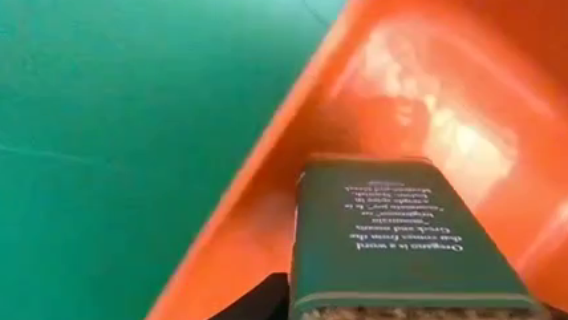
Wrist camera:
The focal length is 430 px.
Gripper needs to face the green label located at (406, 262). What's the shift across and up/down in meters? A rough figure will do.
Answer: 0.00 metres to the right, 0.02 metres up
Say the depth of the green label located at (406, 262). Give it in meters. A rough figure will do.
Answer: 0.08 metres
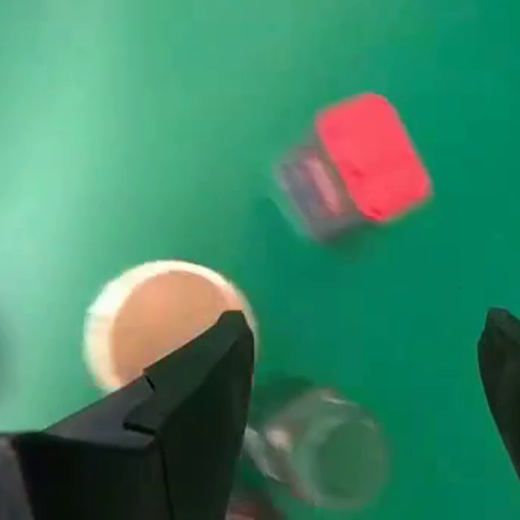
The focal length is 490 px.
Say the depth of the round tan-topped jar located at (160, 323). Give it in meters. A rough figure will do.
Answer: 0.19 metres
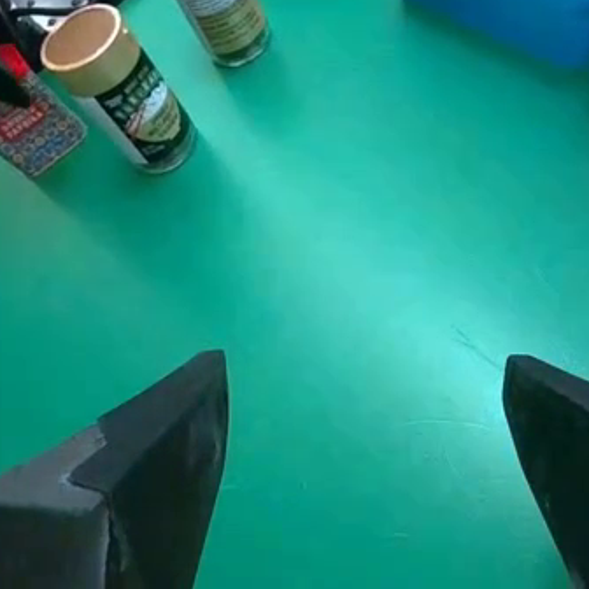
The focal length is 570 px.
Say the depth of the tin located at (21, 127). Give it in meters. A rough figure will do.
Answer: 0.46 metres
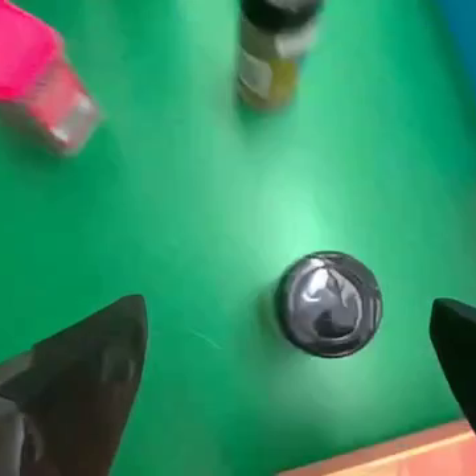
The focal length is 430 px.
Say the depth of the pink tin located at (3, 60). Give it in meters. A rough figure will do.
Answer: 0.21 metres
